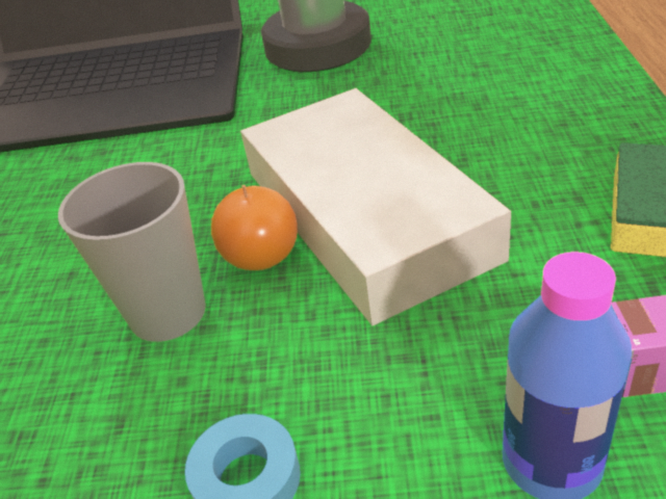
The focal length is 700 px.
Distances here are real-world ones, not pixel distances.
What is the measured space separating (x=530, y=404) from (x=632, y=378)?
0.110 m

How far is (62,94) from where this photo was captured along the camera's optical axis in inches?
31.68

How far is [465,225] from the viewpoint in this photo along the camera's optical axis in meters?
0.488

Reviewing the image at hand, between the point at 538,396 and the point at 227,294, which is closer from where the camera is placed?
the point at 538,396

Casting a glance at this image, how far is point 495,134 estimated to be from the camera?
0.656m

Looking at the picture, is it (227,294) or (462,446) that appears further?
(227,294)

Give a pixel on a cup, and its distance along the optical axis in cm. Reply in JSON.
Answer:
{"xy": [145, 255], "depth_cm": 44.6}

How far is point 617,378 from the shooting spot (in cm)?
31.9

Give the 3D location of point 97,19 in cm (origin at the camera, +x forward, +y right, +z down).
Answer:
(88.8, -29.8, -29.1)

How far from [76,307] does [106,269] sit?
0.376 ft

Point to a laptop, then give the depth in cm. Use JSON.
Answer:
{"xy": [114, 68], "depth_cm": 84.2}

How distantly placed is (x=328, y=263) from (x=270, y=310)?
0.186ft

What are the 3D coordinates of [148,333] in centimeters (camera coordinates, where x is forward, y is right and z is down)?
(50.2, -13.2, 6.0)

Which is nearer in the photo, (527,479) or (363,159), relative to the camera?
(527,479)

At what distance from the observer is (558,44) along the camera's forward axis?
77.4cm

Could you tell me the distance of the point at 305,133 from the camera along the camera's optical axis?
0.606 meters

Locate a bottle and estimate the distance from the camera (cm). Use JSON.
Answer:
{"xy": [565, 381], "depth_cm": 31.6}

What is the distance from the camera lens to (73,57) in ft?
2.883

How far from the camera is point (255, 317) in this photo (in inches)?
20.28

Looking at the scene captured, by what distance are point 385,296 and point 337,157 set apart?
143 mm
